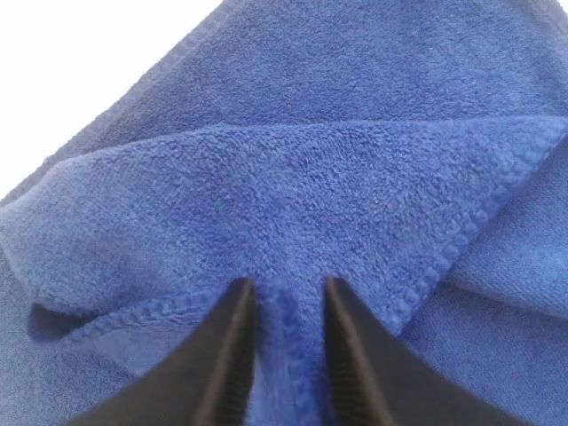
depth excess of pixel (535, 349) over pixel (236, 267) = 0.9 inches
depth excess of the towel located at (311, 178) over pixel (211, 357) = 2.3 inches
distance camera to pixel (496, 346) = 6.0 inches
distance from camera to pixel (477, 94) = 6.3 inches
